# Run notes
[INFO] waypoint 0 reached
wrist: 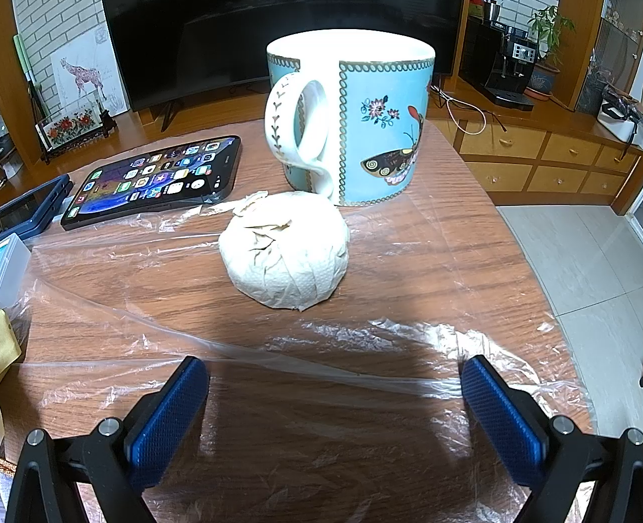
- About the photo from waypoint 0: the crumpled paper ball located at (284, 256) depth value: 11.2 cm
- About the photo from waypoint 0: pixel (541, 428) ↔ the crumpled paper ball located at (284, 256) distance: 10.0 cm
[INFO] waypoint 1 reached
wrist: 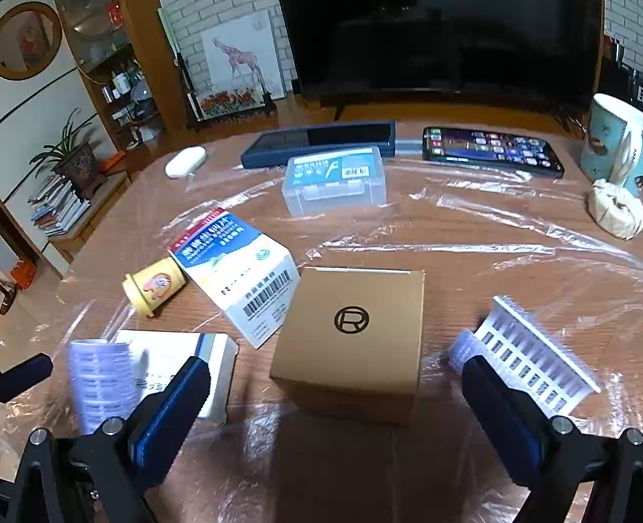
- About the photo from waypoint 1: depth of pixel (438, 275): 18.1 cm
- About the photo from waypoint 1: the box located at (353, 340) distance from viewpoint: 11.8 cm
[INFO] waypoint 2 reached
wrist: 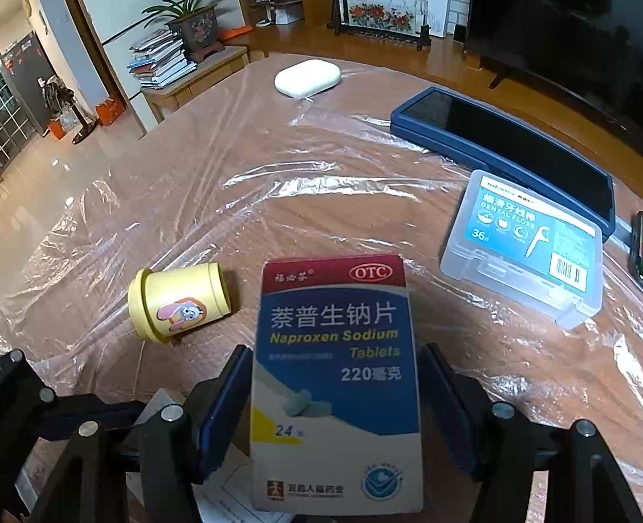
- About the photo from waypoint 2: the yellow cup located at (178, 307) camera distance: 12.0 cm
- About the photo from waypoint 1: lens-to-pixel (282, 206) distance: 25.8 cm
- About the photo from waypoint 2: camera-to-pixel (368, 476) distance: 6.4 cm
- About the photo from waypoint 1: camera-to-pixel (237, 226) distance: 18.1 cm
